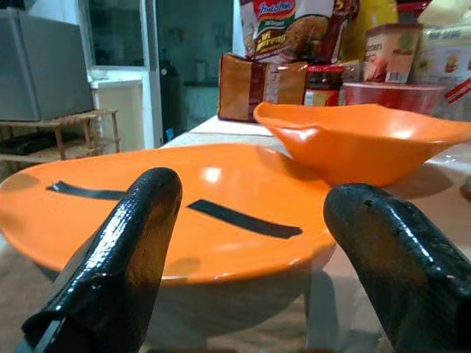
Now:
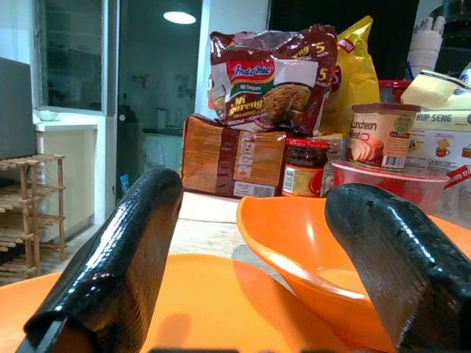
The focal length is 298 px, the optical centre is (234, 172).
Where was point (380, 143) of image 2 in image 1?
[384, 61]
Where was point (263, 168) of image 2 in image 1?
[288, 95]
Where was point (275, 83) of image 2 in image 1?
[296, 16]
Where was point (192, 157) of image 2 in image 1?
[227, 90]
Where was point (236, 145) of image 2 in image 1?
[264, 77]
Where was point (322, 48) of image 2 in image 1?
out of view
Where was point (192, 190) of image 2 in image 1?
[228, 119]
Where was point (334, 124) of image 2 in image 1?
[352, 52]
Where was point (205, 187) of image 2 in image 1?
[239, 115]
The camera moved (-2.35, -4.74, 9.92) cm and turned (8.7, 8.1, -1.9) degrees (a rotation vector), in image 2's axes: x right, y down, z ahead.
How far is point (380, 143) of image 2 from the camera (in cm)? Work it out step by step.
In image 1: (384, 61)
Lens distortion: small
Corrected for the turn = (384, 61) rotated by (-8.7, -8.1, 1.9) degrees = (332, 119)
Disparity in x = 332 - 380 = -48 px
Pixels from centre = 332 - 234 = 98 px
Depth = (focal length * move right - pixels from centre * move ahead) / disparity = (298 * (-2.35) - 98 * 9.92) / (-48) = (-700.3 - 972.16) / (-48) = -1672.46 / (-48) = 34.8 cm
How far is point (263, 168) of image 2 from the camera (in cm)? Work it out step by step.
In image 1: (288, 95)
Lens distortion: small
Corrected for the turn = (288, 95) rotated by (-8.7, -8.1, 1.9) degrees = (246, 144)
Disparity in y = 144 - 168 = -24 px
Pixels from centre = 144 - 172 = -28 px
Depth = (focal length * move down - pixels from centre * move ahead) / disparity = (298 * (-4.74) - (-28) * 9.92) / (-24) = (-1412.52 - (-277.76)) / (-24) = -1134.76 / (-24) = 47.3 cm
